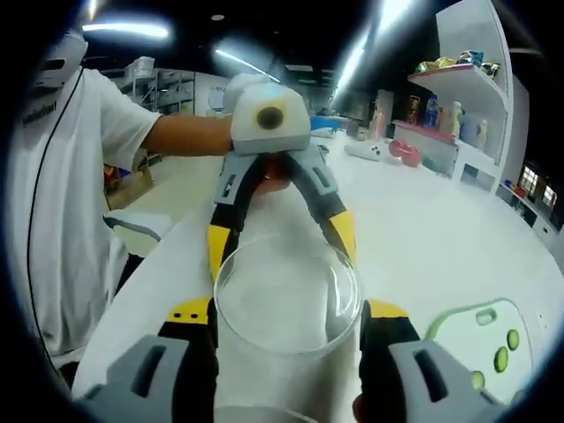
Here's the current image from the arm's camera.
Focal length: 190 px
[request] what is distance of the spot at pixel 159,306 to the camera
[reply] Estimated at 11.2 centimetres.
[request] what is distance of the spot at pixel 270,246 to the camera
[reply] Estimated at 15.6 centimetres.
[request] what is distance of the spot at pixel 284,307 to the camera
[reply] Estimated at 12.0 centimetres.
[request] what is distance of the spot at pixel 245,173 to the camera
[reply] Estimated at 17.1 centimetres.
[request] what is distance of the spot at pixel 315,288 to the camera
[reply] Estimated at 13.3 centimetres.
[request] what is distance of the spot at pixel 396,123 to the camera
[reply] Estimated at 101.7 centimetres.
